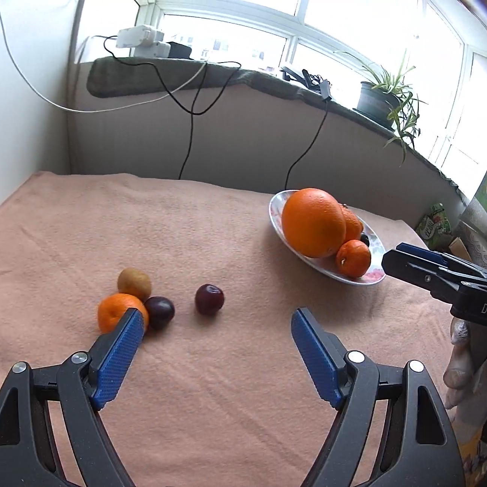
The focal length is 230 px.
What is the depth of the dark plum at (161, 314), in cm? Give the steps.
True span ≈ 2.5 cm
Edges: (157, 296), (164, 328)
Apparent span = √((164 - 157)² + (328 - 296)²) = 33 px
Distance from the camera = focal length × true span / apparent span = 230 × 2.5 / 33 = 17.4 cm
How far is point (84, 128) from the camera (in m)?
0.374
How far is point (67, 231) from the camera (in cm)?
21.7
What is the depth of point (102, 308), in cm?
14.1
